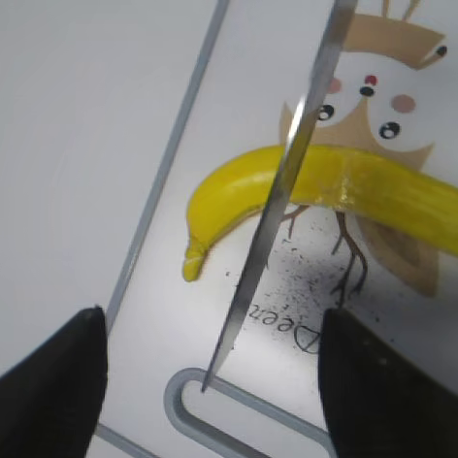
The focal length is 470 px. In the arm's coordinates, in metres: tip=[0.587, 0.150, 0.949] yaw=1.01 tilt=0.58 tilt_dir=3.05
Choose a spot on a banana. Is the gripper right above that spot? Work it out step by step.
Banana: pixel (358, 181)
Spot straight below the gripper: (289, 316)
Error right in the image: about 0.041 m
Error up in the image: about 0.073 m
Image right, in the arm's axes = (cos(yaw), sin(yaw)) = (cos(1.01), sin(1.01)) = (0.532, 0.847)
Image up, in the arm's axes = (-sin(yaw), cos(yaw)) = (-0.847, 0.532)
Move = error right * image right + error up * image up = 0.041 * (0.532, 0.847) + 0.073 * (-0.847, 0.532) = (-0.040, 0.074) m
Target = tip + move = (0.587, 0.150) + (-0.040, 0.074) = (0.547, 0.224) m
Distance to move = sqrt((-0.040)^2 + 0.074^2) = 0.084 m
Lined up (within 0.02 m)? 0.084 >= 0.02, so no
